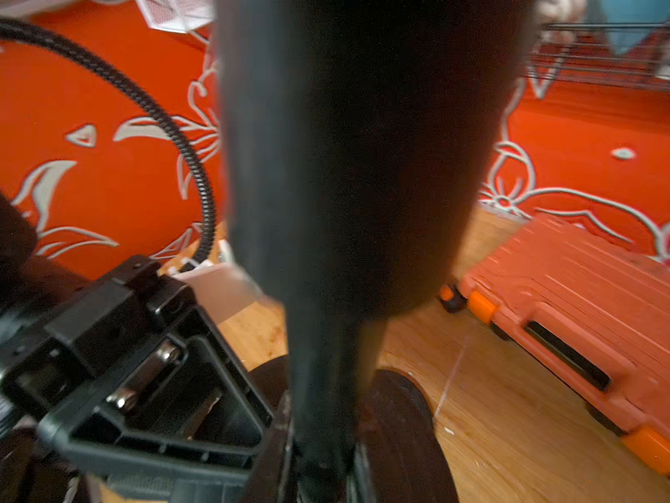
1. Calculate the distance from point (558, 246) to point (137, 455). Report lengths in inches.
19.8 inches.
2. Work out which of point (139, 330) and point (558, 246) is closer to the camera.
Point (139, 330).
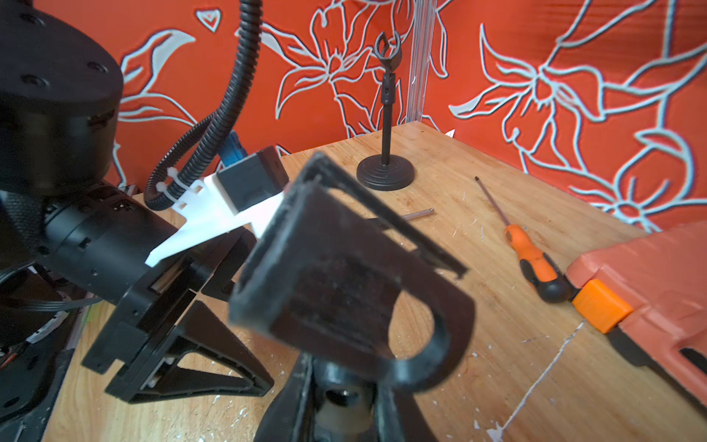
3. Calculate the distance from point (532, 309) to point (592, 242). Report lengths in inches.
6.4 inches.
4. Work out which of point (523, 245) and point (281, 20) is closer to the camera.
Point (523, 245).
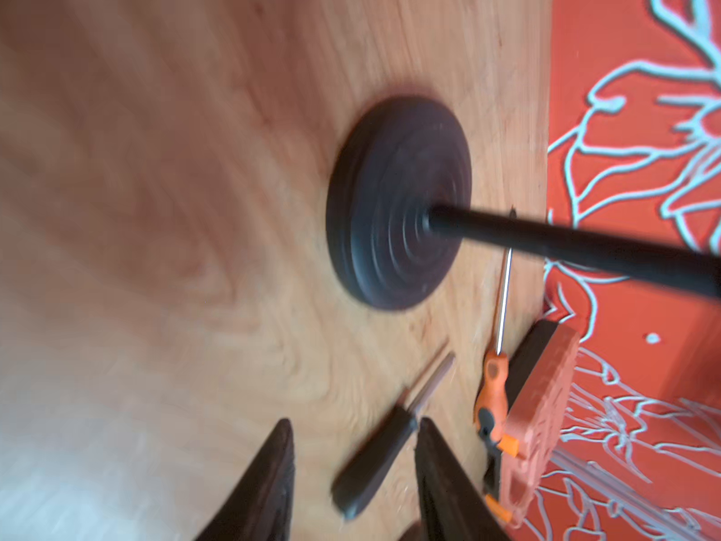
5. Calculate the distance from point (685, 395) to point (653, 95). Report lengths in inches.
18.1 inches.
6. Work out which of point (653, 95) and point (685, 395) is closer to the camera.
Point (653, 95).
